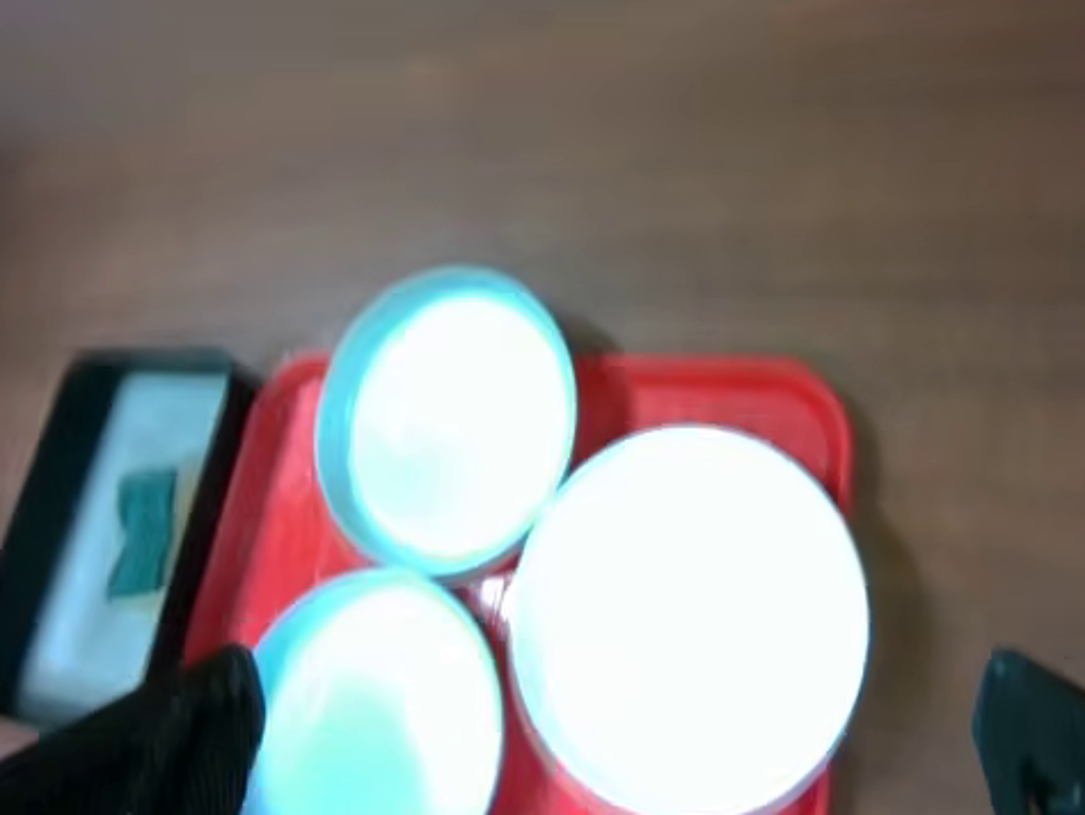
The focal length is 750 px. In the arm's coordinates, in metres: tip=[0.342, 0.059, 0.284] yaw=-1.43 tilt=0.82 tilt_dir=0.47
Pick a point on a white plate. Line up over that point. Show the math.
White plate: at (687, 651)
Where the gripper would land: (814, 676)
Offset right in the image ≈ -0.062 m
Offset up in the image ≈ 0.012 m
Image right, in the arm's axes = (cos(yaw), sin(yaw)) = (cos(-1.43), sin(-1.43)) = (0.140, -0.990)
Image up, in the arm's axes = (-sin(yaw), cos(yaw)) = (0.990, 0.140)
Move = offset right * image right + offset up * image up = -0.062 * (0.140, -0.990) + 0.012 * (0.990, 0.140) = (0.003, 0.063) m
New position = tip + move = (0.342, 0.059) + (0.003, 0.063) = (0.345, 0.122) m
Length of the move = sqrt(0.003^2 + 0.063^2) = 0.063 m
Lined up before moving (within 0.02 m)? 0.063 >= 0.02, so no
